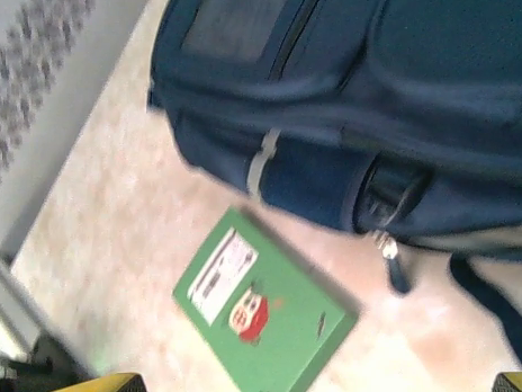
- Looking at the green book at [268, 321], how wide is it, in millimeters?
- 90mm
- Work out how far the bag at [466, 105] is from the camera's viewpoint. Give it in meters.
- 0.201m
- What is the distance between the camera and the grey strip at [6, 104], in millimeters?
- 566mm
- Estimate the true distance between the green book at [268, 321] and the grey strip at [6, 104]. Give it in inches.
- 19.9in
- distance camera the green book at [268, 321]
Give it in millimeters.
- 306mm
